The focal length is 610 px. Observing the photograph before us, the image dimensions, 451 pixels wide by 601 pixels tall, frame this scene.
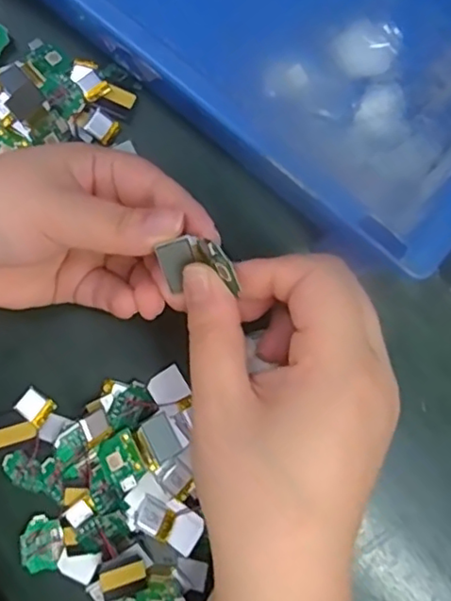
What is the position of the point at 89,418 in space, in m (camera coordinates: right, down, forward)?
(-0.067, 0.054, 0.294)

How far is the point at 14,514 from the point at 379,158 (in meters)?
0.259

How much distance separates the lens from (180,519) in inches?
12.18

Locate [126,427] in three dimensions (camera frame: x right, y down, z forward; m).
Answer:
(-0.051, 0.060, 0.306)

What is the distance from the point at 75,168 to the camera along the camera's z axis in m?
0.253

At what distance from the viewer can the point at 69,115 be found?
0.999 ft

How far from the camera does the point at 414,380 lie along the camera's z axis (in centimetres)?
33.4

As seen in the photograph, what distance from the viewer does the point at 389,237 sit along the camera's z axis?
264 millimetres

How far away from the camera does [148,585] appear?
311 millimetres

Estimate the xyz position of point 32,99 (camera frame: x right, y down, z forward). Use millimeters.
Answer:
(-100, -104, 290)

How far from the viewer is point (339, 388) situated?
8.24 inches

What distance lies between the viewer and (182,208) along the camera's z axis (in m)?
0.241

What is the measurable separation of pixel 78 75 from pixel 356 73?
0.487 ft

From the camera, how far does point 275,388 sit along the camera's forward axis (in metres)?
0.217
